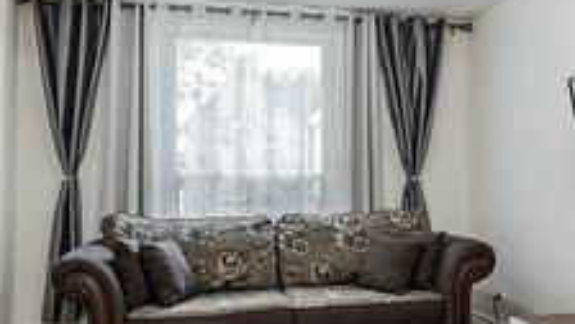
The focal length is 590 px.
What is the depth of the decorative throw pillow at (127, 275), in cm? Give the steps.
Opposite edges: (119, 240), (140, 307)
Physical size ≈ 36.8 cm
Size in pixels = √((140 − 119)² + (307 − 240)²) = 70 px
Distance = focal length × physical size ÷ size in pixels = 590 × 36.8 ÷ 70 = 310.2 cm
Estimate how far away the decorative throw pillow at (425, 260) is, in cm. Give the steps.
Opposite edges: (428, 231), (426, 289)
Physical size ≈ 35.6 cm
Size in pixels = √((428 − 426)² + (289 − 231)²) = 58 px
Distance = focal length × physical size ÷ size in pixels = 590 × 35.6 ÷ 58 = 362.1 cm
